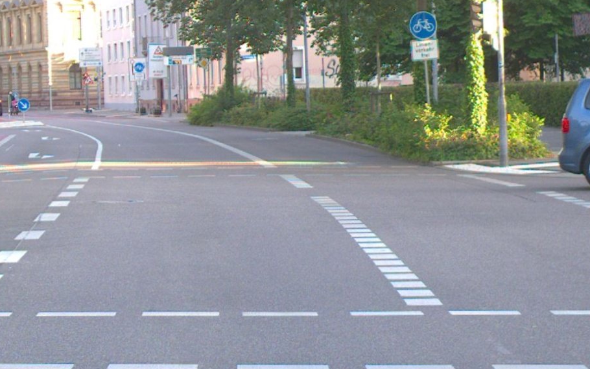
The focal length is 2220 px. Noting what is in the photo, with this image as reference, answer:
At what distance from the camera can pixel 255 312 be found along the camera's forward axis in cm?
1559

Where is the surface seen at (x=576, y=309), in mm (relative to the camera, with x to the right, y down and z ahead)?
(1971, 869, 15667)

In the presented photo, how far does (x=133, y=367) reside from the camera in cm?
1244

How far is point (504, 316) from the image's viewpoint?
15169 mm

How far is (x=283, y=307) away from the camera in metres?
15.8

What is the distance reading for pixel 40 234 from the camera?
23.7 meters

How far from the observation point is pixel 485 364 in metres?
12.5

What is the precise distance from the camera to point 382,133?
57.8 m

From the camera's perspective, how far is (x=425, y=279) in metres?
18.1

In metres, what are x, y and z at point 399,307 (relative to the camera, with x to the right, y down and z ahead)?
(0.74, 0.87, 15.77)

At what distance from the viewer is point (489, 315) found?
15204mm
